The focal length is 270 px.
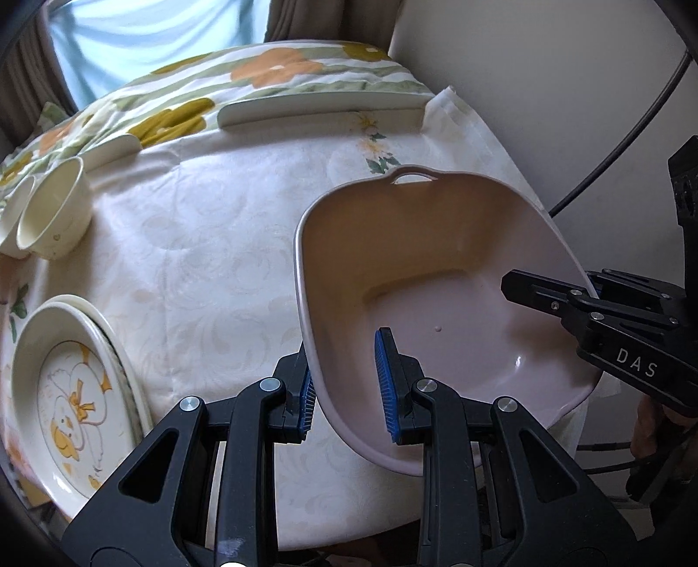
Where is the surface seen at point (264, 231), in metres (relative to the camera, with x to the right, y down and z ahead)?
(-0.074, -0.033, 0.223)

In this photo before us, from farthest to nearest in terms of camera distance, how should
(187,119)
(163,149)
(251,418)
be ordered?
(187,119) > (163,149) > (251,418)

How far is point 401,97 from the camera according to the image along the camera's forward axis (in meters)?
0.30

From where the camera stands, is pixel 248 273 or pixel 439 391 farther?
pixel 248 273

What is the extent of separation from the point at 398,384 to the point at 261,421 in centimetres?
4.3

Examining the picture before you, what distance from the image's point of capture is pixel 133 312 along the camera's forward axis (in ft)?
0.56

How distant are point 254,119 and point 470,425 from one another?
342 mm

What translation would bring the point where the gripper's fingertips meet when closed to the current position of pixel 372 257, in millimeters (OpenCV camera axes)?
(14, -42, 35)

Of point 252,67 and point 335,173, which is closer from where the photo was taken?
point 335,173

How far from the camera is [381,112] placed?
0.31 metres

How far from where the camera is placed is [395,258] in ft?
0.56

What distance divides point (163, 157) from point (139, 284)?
160 millimetres

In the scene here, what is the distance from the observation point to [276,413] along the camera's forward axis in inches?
2.75

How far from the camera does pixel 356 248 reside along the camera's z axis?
15.8 cm

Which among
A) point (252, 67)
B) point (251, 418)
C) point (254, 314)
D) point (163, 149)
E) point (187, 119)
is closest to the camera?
point (251, 418)

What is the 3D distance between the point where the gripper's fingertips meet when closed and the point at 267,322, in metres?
0.08

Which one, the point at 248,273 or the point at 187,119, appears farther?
the point at 187,119

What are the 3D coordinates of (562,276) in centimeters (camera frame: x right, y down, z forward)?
(13.3, 0.4, 12.9)

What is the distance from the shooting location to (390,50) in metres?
1.03

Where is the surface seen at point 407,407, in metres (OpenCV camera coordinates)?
(0.017, 0.041, 0.071)

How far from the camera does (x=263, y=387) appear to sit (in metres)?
0.07

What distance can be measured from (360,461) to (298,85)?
867 millimetres

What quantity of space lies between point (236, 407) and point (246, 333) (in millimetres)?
125

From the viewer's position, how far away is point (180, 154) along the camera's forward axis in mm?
245

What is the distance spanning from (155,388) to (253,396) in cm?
15.0

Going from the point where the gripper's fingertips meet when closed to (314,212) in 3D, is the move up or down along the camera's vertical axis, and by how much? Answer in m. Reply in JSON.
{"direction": "up", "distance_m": 0.064}

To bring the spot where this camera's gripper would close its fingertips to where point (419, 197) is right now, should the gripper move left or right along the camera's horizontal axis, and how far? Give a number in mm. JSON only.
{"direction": "right", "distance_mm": 42}
